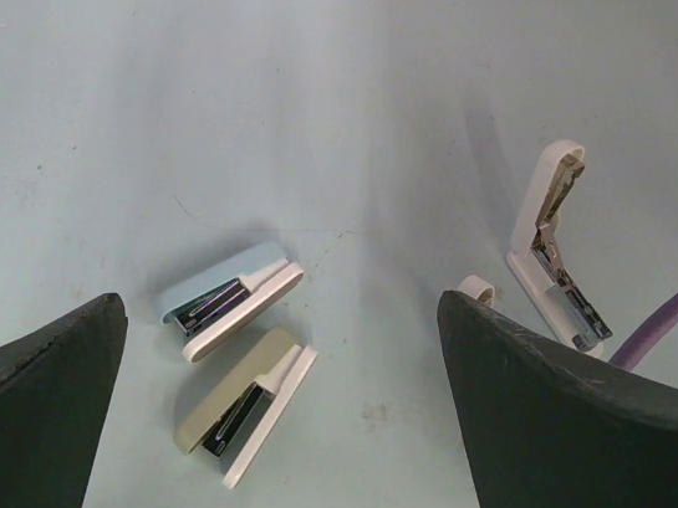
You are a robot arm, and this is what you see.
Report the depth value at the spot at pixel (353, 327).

41.0cm

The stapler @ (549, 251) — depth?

43.4cm

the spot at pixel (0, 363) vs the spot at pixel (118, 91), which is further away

the spot at pixel (118, 91)

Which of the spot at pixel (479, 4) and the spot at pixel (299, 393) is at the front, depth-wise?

the spot at pixel (299, 393)

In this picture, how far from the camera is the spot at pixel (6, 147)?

40.5cm

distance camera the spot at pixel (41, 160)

40.6cm

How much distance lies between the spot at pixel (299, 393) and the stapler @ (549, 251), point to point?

22.3cm

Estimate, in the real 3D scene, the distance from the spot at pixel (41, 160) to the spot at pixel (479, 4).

49.1cm

